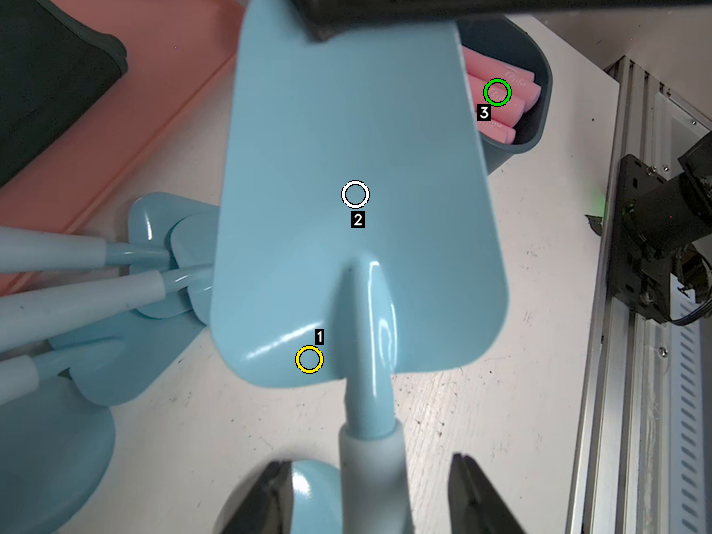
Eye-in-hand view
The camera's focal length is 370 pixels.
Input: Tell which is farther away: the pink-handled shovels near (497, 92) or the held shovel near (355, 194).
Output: the pink-handled shovels
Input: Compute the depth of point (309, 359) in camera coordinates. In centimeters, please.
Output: 9.4 cm
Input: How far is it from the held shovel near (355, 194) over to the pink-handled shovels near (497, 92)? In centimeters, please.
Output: 30.6 cm
